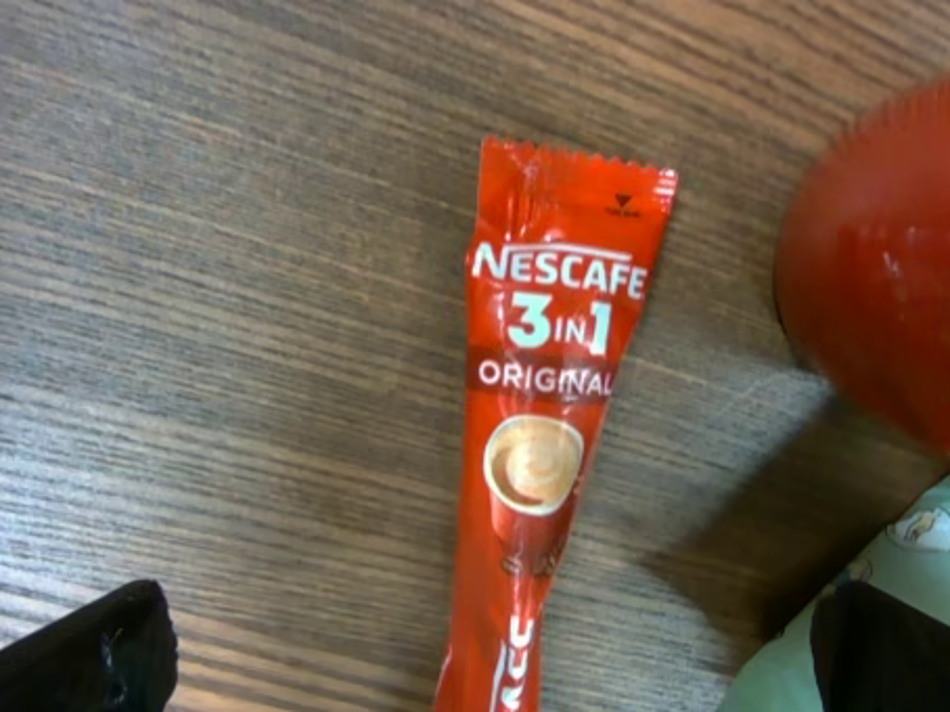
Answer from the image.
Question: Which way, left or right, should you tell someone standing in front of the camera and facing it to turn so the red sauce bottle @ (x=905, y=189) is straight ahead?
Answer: Left.

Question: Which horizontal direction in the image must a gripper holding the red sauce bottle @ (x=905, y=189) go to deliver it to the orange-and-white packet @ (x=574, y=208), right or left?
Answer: Left.

